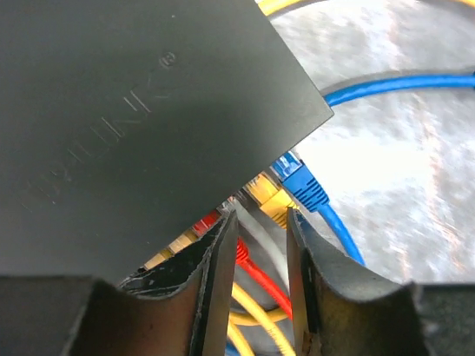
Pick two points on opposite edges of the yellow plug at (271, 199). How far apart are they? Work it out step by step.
Physical size ≈ 1.3 cm
Edges: (262, 211), (281, 189)
Apparent size = √((281 − 262)² + (211 − 189)²) = 29 px
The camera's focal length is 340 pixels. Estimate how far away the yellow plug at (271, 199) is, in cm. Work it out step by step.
Depth = focal length × physical size / apparent size = 340 × 1.3 / 29 = 15.2 cm
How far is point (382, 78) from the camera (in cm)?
16.2
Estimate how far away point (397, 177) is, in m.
0.176
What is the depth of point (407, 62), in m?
0.161
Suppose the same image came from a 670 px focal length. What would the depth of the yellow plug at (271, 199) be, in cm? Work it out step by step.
Depth = focal length × physical size / apparent size = 670 × 1.3 / 29 = 30.0 cm
